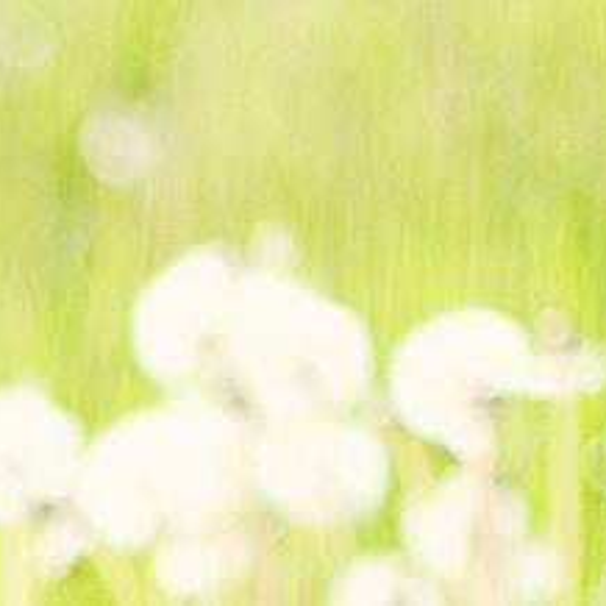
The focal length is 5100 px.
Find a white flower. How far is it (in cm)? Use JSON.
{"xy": [162, 473], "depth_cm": 144.3}
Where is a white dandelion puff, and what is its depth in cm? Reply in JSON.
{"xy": [457, 376], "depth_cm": 147.2}
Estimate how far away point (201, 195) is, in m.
1.941
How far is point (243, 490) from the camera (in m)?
1.438
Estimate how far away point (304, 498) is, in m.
1.471
